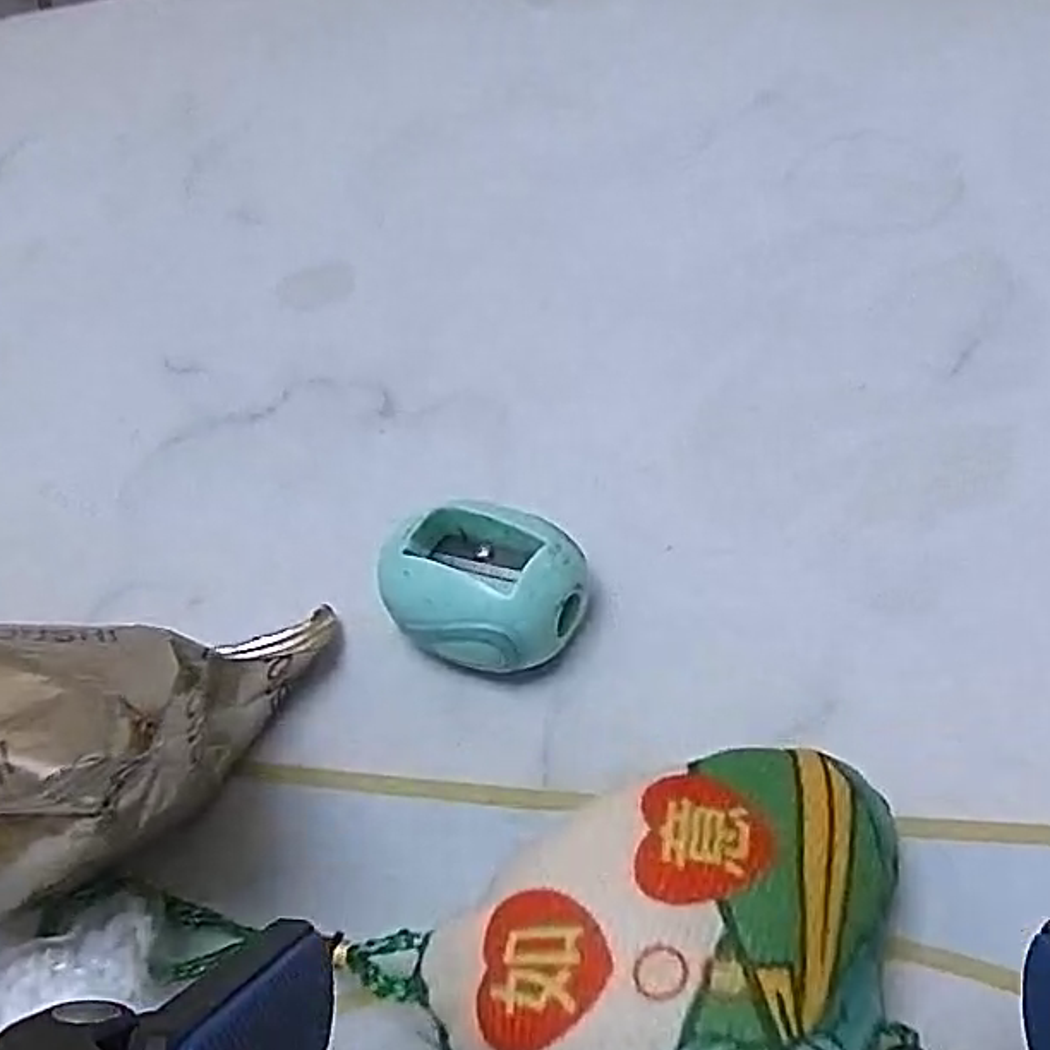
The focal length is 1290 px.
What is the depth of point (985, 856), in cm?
20.7
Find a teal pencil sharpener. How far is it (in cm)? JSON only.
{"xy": [486, 587], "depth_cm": 22.0}
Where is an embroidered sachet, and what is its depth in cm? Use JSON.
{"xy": [709, 1016], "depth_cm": 15.4}
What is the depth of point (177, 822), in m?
0.20
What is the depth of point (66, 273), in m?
0.32
